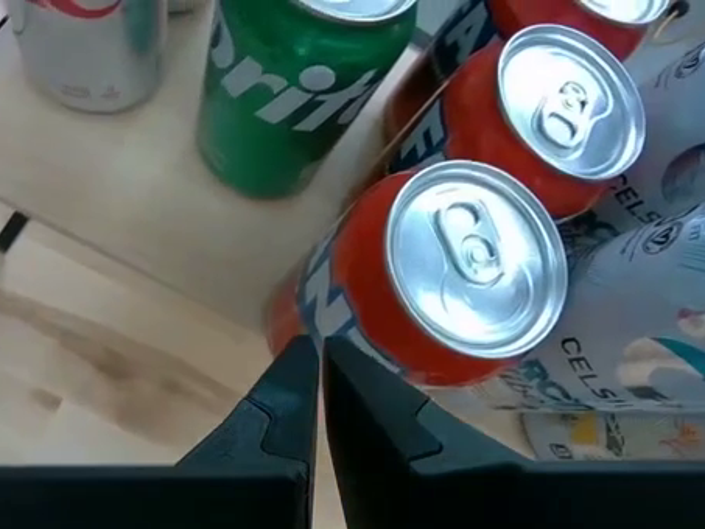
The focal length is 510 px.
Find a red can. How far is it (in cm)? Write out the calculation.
Location: (536, 111)
Opposite edges: (442, 89), (642, 145)
Apparent size = sqrt((642 - 442)^2 + (145 - 89)^2) = 208 px
Actual size: about 6.3 cm
Distance from the camera = focal length * actual size / apparent size = 510 * 6.3 / 208 = 15.4 cm
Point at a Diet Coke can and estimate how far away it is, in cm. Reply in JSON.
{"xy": [89, 39], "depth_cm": 18.9}
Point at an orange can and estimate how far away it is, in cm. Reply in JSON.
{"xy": [431, 279], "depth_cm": 12.8}
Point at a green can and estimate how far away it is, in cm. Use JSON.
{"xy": [304, 53], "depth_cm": 15.0}
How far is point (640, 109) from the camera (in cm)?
15.9
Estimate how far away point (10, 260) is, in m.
0.354
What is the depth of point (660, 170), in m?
0.165
